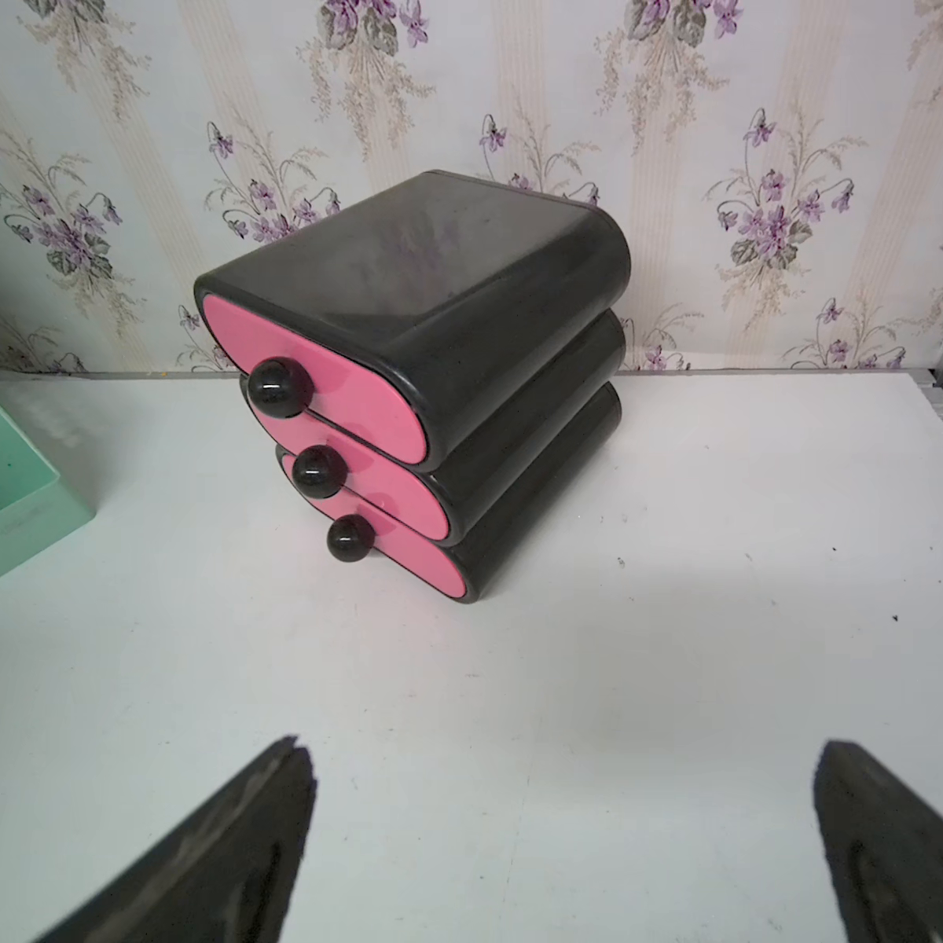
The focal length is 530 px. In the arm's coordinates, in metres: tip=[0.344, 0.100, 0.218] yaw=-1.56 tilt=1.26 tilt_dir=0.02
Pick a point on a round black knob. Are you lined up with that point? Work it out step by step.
Round black knob: at (275, 391)
Spot straight below the gripper: (571, 942)
Gap right in the picture ≈ -0.142 m
Gap up in the picture ≈ 0.182 m
Picture right, in the arm's axes = (cos(yaw), sin(yaw)) = (cos(-1.56), sin(-1.56)) = (0.011, -1.000)
Picture up, in the arm's axes = (-sin(yaw), cos(yaw)) = (1.000, 0.011)
Move = gap right × picture right + gap up × picture up = -0.142 × (0.011, -1.000) + 0.182 × (1.000, 0.011) = (0.180, 0.144) m
New position = tip + move = (0.344, 0.100) + (0.180, 0.144) = (0.524, 0.244) m
Length of the move = √(0.180² + 0.144²) = 0.231 m
Lined up (within 0.02 m)? 0.231 ≥ 0.02, so no
